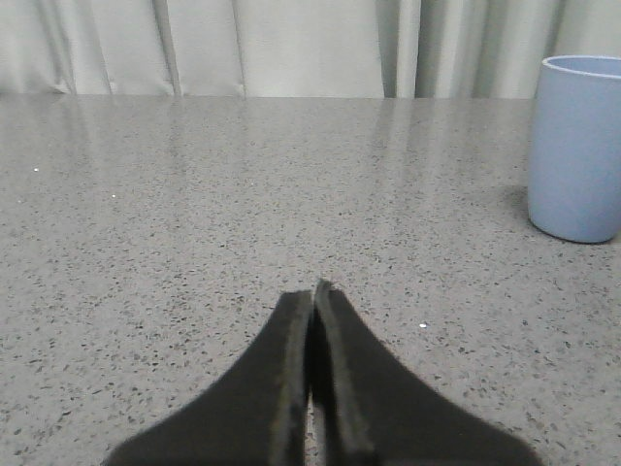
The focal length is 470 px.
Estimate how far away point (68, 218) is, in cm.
32.8
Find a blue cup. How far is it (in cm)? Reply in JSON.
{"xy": [577, 147], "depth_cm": 27.3}
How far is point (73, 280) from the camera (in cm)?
26.2
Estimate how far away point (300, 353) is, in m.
0.087
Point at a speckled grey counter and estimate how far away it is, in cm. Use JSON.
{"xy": [194, 214], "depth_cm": 33.5}
